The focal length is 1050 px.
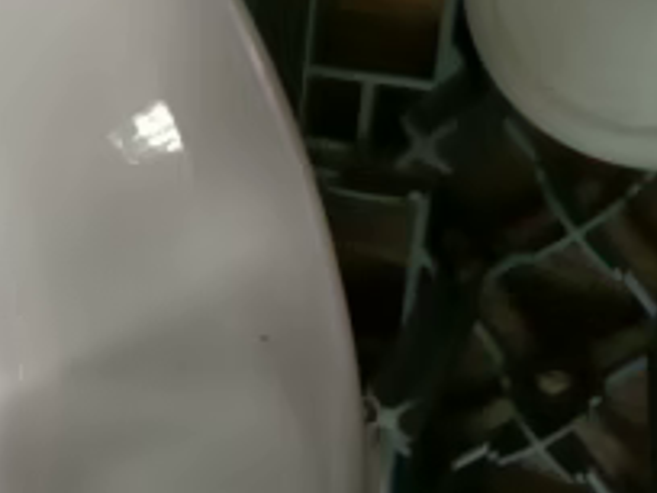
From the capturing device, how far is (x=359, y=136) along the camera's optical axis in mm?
289

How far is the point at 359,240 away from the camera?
0.970ft

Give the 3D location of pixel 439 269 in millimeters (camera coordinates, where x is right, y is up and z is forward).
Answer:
(28, -6, 286)

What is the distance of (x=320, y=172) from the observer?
0.963 feet

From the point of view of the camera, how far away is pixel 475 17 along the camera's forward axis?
16.9 centimetres

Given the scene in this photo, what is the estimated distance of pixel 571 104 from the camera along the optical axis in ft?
0.54

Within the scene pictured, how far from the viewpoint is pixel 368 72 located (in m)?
0.28

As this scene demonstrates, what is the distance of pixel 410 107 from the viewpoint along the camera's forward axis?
0.28 meters

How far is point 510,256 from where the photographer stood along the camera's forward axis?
0.28m

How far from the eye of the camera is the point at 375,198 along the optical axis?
290 mm
